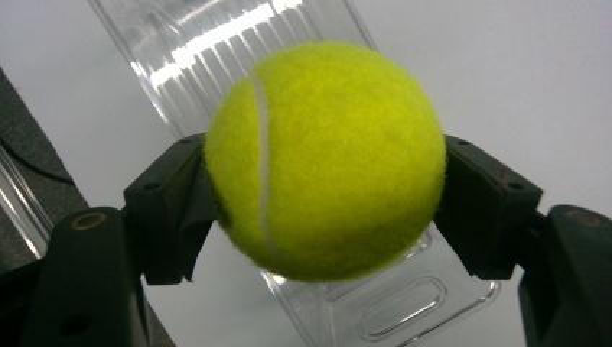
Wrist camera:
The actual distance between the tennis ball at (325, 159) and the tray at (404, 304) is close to 0.212 metres.
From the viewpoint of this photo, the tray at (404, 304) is 0.234 metres away.
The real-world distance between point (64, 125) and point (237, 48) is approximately 0.131 metres.
